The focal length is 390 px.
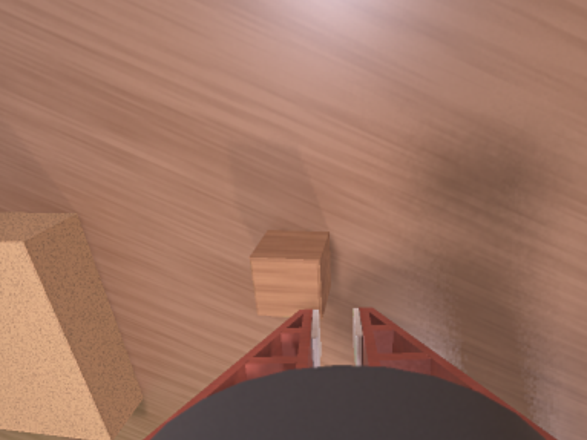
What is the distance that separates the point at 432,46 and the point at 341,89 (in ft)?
0.139

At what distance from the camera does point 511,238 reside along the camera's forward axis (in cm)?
18.8

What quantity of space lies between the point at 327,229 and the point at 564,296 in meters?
0.131

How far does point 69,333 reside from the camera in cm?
23.4

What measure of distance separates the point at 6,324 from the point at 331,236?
0.644 feet

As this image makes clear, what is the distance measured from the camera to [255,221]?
218 mm

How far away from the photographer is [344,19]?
0.170 m

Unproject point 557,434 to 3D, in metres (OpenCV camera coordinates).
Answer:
(0.171, 0.139, 0.229)

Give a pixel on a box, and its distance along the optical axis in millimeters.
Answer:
(23, 328), 235 millimeters

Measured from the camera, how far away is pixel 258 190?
0.690 ft

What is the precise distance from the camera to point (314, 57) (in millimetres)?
179

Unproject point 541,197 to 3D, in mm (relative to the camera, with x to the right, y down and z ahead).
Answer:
(119, -11, 178)

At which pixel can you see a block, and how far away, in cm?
[291,272], 18.5 cm

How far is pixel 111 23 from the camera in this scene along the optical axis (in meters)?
0.194

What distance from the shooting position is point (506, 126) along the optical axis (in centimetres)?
17.0

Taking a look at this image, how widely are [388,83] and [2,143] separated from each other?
0.702ft
